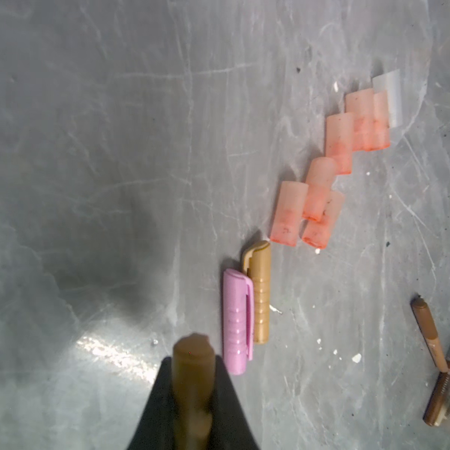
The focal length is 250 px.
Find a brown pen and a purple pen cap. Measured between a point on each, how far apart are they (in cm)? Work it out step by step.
Brown pen: at (193, 424), depth ~ 7.0 cm
Purple pen cap: at (238, 288), depth ~ 14.0 cm
Gap in the image plane ~ 3.2 cm
Depth gap = 14.0 - 7.0 = 7.0 cm
Straight-line distance = sqrt(gap in the image plane**2 + depth gap**2) = sqrt(3.2**2 + 7.0**2) = 7.7 cm
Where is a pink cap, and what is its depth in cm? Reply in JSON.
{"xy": [323, 166], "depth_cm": 15.5}
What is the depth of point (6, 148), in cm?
9.3
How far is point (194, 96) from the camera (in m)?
0.12
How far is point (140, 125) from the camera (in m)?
0.11
